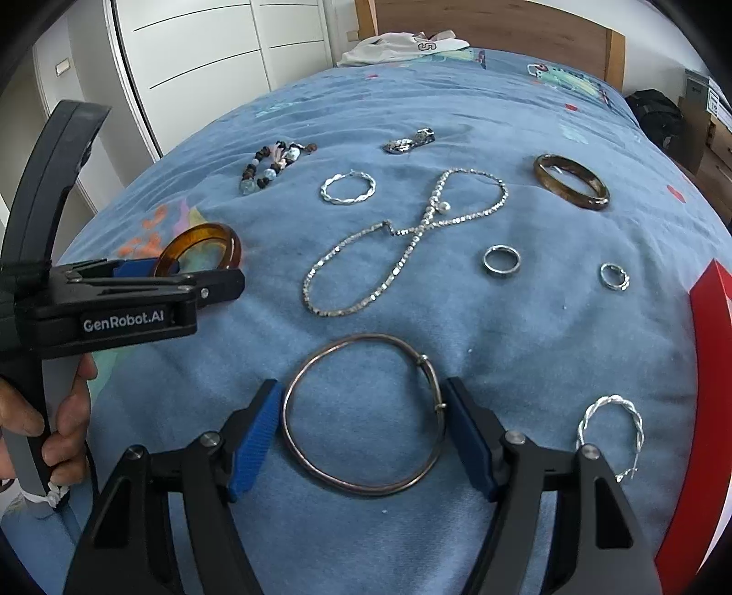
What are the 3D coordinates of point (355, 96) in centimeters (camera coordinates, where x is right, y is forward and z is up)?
(-1.1, 38.8, 37.0)

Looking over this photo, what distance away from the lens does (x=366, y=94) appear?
389 millimetres

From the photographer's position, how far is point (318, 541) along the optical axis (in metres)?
0.07

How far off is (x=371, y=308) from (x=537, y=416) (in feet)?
0.29

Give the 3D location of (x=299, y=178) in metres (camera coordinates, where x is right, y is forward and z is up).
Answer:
(-0.052, 0.211, 0.107)

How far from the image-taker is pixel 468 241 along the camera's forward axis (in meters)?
0.14

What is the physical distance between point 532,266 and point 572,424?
82 mm

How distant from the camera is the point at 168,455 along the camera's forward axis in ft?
0.21

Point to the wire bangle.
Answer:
(363,415)

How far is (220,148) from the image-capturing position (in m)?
0.31

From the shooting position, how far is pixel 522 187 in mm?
168

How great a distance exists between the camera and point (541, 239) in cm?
13.6

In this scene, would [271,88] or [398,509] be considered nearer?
[398,509]

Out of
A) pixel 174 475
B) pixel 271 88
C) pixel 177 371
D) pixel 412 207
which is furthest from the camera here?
pixel 271 88

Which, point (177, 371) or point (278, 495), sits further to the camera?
point (177, 371)

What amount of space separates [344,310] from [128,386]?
14.1cm

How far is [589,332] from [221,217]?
0.26m

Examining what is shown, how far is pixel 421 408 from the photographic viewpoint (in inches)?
3.99
